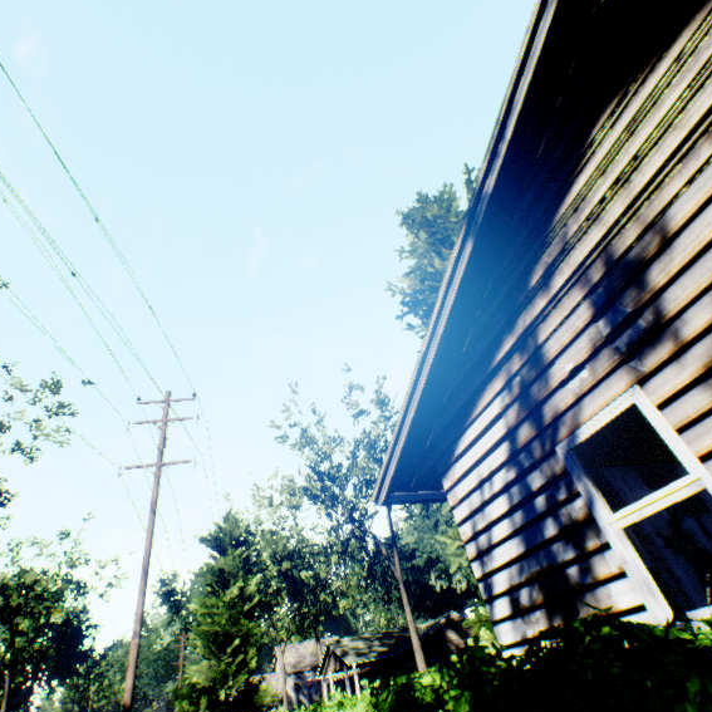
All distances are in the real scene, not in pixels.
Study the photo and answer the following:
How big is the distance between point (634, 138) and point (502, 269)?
177cm

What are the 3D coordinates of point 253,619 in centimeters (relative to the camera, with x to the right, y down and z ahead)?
(-804, 2059, 3101)

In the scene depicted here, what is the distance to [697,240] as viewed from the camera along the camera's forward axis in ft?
10.1

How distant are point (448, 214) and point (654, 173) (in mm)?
14778

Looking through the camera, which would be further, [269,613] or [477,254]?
[269,613]

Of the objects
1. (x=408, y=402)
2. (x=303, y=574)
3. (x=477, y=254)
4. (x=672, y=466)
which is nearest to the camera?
(x=477, y=254)

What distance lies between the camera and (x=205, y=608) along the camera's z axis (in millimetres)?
28704

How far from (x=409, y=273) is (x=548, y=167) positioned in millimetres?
13897

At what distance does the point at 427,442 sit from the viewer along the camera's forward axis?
638 cm

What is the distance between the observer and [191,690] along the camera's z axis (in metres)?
26.8

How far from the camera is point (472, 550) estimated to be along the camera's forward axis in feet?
17.1

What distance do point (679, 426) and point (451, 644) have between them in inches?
1662

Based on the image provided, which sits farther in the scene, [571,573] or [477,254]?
[477,254]

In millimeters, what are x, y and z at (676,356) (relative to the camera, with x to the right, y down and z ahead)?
(2443, 1, 3151)

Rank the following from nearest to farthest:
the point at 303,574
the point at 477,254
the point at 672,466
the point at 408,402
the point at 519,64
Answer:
the point at 519,64 < the point at 477,254 < the point at 408,402 < the point at 672,466 < the point at 303,574

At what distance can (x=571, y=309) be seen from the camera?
4.05 metres

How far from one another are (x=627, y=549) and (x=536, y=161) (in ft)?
13.1

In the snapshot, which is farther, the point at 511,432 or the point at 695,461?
the point at 511,432

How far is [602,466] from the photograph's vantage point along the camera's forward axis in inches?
269

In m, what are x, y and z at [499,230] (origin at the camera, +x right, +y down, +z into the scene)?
(1.73, -1.52, 4.92)

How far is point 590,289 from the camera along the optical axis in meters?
3.87

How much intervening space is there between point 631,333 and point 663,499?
52.7 inches

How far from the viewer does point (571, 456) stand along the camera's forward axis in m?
3.96
